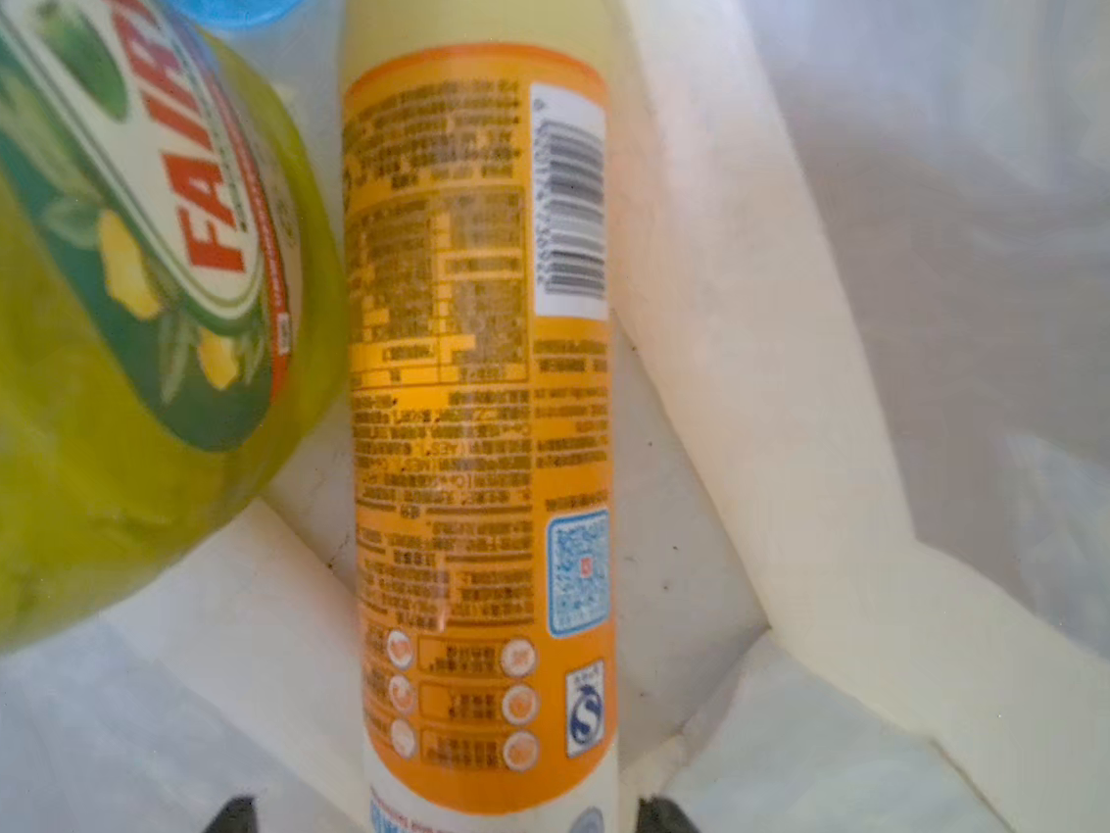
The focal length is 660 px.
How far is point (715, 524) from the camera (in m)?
0.182
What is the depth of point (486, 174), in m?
0.104
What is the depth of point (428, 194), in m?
0.106
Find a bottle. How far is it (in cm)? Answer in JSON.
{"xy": [473, 54], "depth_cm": 10.2}
